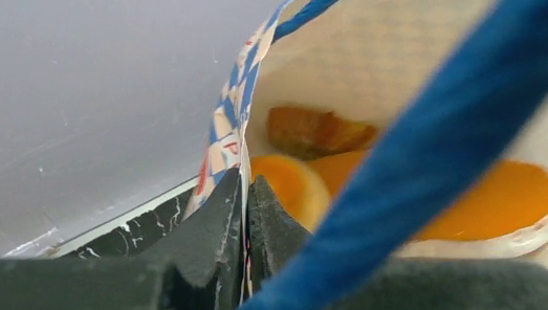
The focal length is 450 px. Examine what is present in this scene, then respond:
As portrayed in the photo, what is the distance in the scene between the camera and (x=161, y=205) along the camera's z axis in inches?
19.44

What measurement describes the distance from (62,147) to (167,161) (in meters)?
0.116

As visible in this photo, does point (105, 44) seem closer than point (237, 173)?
No

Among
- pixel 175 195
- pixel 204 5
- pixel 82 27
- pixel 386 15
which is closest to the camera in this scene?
pixel 386 15

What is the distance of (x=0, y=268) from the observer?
1.34 inches

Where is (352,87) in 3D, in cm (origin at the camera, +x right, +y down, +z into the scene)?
(4.8, -4.2, 28.0)

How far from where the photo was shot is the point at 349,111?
11.90 inches

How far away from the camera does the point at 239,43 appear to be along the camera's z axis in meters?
0.448

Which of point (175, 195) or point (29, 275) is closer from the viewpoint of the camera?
point (29, 275)

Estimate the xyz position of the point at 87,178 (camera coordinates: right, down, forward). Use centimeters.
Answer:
(-18.8, 2.4, 44.9)

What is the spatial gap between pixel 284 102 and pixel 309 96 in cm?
1.7

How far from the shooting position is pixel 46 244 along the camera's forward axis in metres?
0.467

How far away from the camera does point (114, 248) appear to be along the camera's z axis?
462 mm

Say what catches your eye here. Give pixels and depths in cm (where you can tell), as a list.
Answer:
- blue cord handle [467,62]
- orange-topped loaf [486,198]
- brown toast slice [313,130]: 32.3 cm

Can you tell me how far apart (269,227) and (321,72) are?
0.186 metres

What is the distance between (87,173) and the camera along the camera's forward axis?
445 millimetres

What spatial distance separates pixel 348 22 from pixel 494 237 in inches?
5.85

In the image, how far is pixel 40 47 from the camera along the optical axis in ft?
1.115
